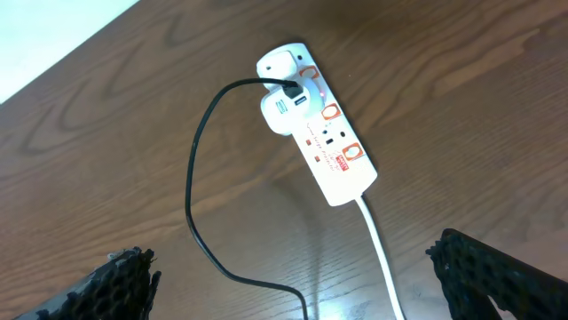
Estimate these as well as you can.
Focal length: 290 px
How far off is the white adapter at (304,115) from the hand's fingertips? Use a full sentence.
The white adapter at (304,115) is located 0.237 m from the end effector's fingertips.
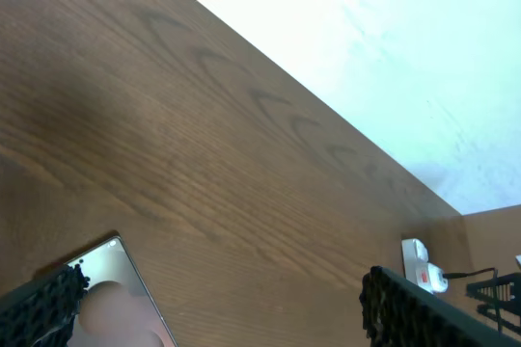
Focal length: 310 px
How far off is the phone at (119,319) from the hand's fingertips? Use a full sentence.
The phone at (119,319) is located 0.214 m from the end effector's fingertips.
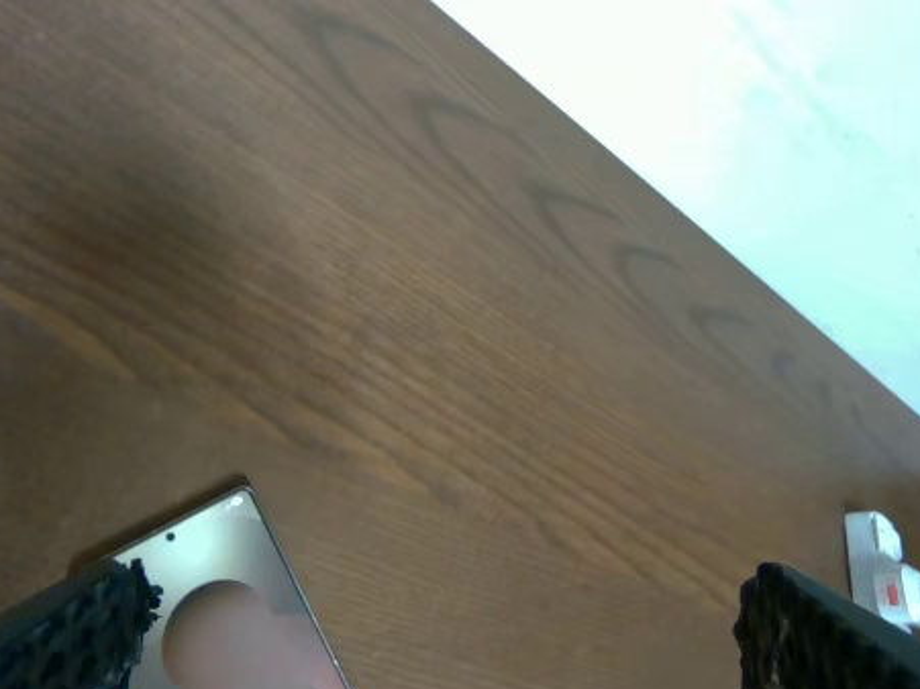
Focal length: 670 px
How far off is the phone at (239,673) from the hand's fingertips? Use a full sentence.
The phone at (239,673) is located 0.210 m from the end effector's fingertips.
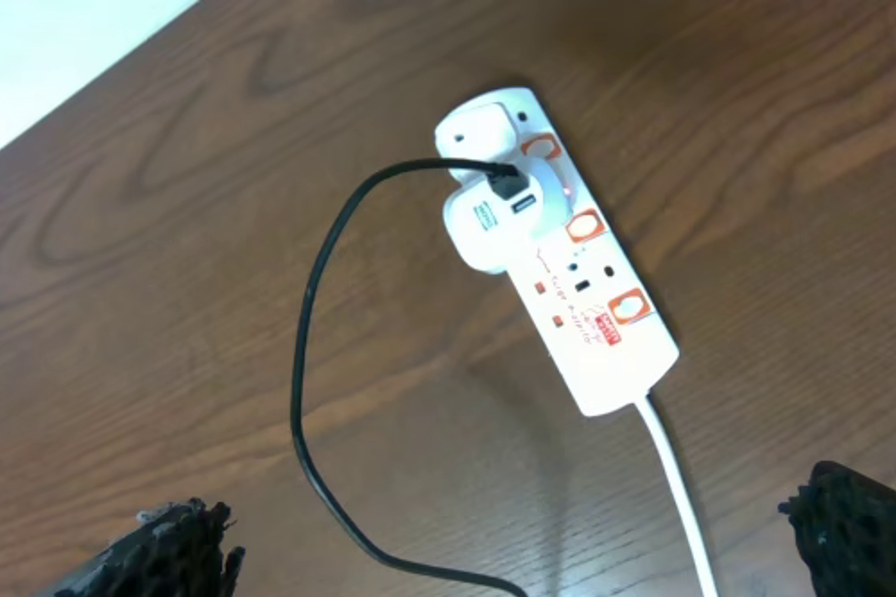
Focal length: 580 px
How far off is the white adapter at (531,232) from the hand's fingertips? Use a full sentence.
The white adapter at (531,232) is located 0.236 m from the end effector's fingertips.
